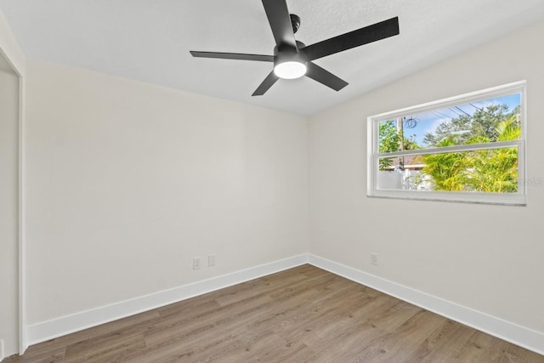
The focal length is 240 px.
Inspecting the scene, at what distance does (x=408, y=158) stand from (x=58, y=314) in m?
3.66

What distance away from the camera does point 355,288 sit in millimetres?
2834

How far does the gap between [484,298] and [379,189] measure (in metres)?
1.36

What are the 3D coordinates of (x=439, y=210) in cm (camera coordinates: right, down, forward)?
(163, 28, 236)

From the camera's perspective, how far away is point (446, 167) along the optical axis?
2.42 metres

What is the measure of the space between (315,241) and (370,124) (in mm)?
1824

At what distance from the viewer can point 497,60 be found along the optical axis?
2014 millimetres

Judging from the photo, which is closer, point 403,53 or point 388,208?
point 403,53

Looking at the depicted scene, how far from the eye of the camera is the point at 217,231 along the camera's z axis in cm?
286

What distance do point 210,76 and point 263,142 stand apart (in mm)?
1143

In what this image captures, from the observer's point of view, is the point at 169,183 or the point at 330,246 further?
the point at 330,246

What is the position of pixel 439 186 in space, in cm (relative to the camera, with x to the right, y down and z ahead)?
(171, 5, 246)

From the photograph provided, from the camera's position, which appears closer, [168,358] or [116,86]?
[168,358]

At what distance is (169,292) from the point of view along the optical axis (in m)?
2.52

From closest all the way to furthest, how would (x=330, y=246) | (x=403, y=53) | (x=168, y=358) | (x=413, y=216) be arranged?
(x=168, y=358)
(x=403, y=53)
(x=413, y=216)
(x=330, y=246)

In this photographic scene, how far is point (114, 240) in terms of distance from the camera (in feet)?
7.36

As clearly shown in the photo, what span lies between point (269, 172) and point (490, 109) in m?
2.38

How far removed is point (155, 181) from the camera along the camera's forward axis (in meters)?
2.45

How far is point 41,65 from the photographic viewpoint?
6.42 ft

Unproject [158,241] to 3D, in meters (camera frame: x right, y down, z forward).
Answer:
(-1.16, 0.62, 2.47)

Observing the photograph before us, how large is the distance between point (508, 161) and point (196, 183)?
9.66 ft

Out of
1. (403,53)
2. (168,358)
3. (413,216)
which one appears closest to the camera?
(168,358)

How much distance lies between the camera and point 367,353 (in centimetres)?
181
